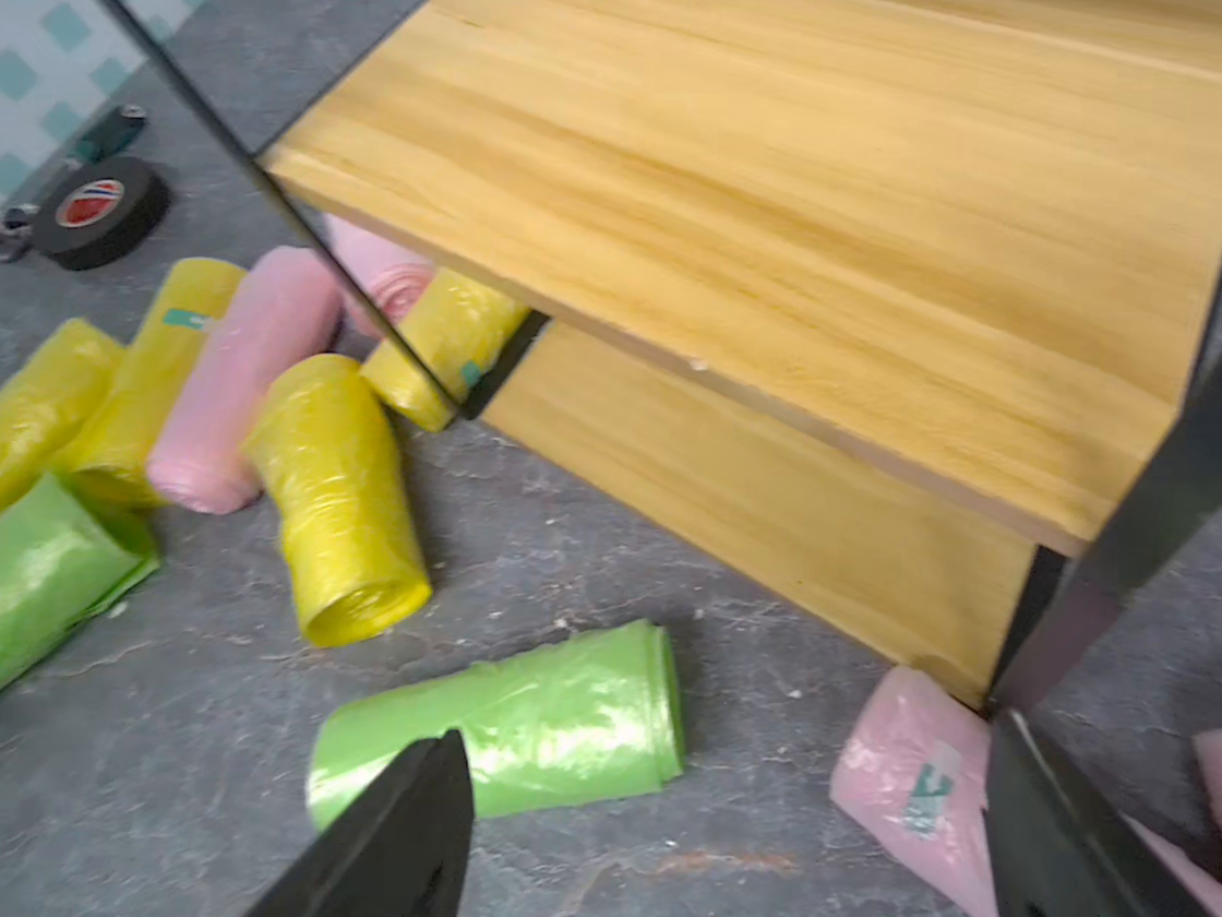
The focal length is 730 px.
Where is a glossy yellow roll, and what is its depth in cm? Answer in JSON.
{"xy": [104, 459], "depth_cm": 37.1}
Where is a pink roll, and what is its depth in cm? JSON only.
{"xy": [278, 322], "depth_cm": 41.1}
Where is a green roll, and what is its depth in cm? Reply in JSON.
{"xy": [60, 554], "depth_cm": 35.1}
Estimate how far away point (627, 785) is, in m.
0.275
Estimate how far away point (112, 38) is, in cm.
67.1
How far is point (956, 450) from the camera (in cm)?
16.7
